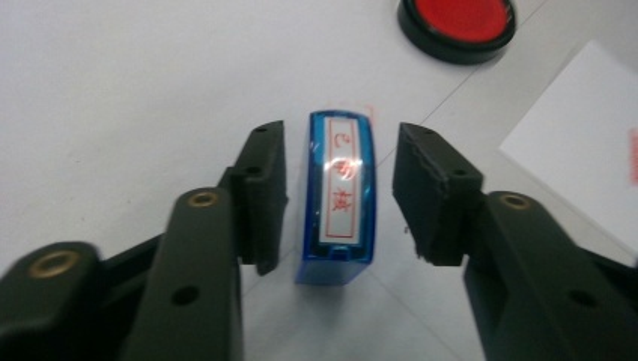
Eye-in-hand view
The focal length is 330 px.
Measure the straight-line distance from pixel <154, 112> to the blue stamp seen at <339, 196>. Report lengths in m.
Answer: The distance is about 0.109 m.
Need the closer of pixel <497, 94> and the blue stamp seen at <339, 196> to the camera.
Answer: Should be the blue stamp seen at <339, 196>.
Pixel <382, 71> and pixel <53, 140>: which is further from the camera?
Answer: Pixel <382, 71> is the more distant one.
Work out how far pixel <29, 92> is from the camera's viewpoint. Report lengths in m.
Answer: The camera is 0.154 m from pixel <29, 92>.
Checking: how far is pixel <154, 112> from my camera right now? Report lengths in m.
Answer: 0.156 m.
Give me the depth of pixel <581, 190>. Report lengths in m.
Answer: 0.161 m from the camera.
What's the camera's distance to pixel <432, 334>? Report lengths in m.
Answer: Roughly 0.129 m.
